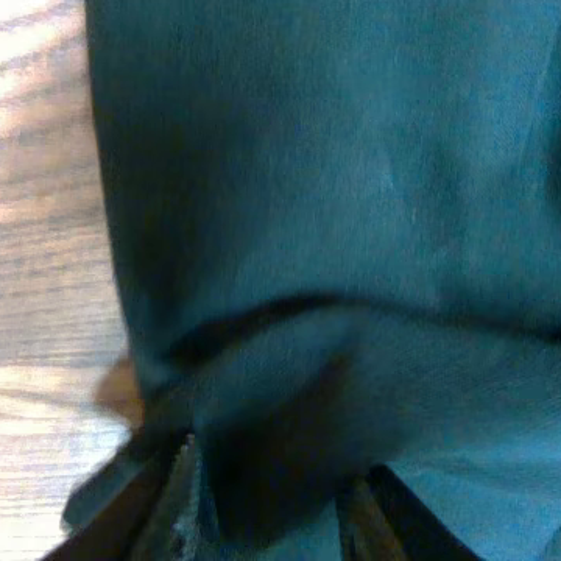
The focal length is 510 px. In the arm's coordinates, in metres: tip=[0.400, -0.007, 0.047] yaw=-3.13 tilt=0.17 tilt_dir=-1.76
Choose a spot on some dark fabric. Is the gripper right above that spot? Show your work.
Dark fabric: at (437, 186)
Going straight down, the gripper lands at: (263, 383)
Error right in the image ≈ 0.043 m
Error up in the image ≈ 0.047 m
Image right, in the arm's axes = (cos(yaw), sin(yaw)) = (cos(-3.13), sin(-3.13)) = (-1.000, -0.012)
Image up, in the arm's axes = (-sin(yaw), cos(yaw)) = (0.012, -1.000)
Move = error right × image right + error up × image up = 0.043 × (-1.000, -0.012) + 0.047 × (0.012, -1.000) = (-0.042, -0.048) m
Target = tip + move = (0.400, -0.007) + (-0.042, -0.048) = (0.358, -0.055) m
Length of the move = √((-0.042)² + (-0.048)²) = 0.064 m
Lined up (within 0.02 m)? 0.064 ≥ 0.02, so no
